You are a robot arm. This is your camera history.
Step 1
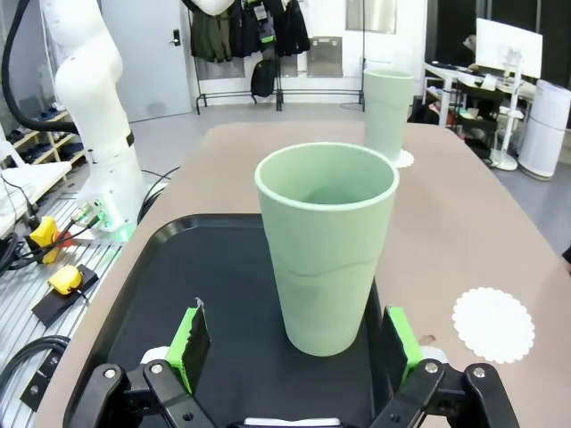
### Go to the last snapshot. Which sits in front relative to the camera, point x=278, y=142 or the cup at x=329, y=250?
The cup at x=329, y=250.

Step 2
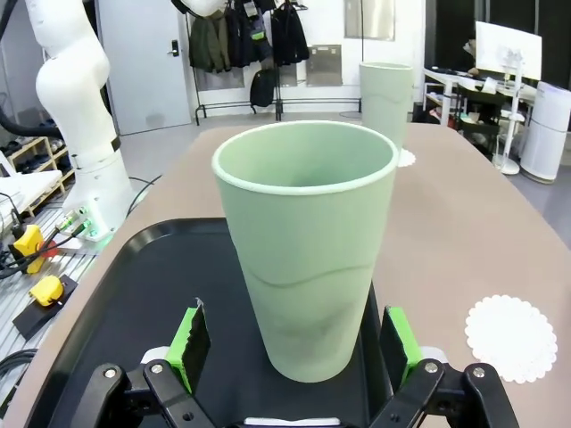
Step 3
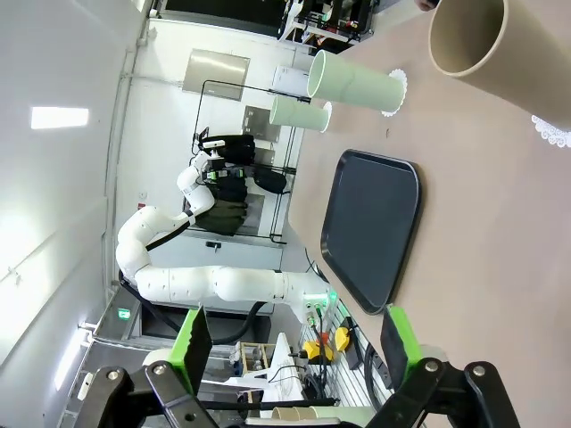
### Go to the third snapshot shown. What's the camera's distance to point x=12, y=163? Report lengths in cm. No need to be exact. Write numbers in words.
One hundred sixty-three centimetres.

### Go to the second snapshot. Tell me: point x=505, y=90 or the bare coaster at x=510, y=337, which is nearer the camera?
The bare coaster at x=510, y=337.

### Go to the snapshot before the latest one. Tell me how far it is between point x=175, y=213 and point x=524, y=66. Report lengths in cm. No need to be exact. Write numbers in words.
Three hundred centimetres.

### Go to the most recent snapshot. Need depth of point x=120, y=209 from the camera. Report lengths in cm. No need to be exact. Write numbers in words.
Four hundred twenty-five centimetres.

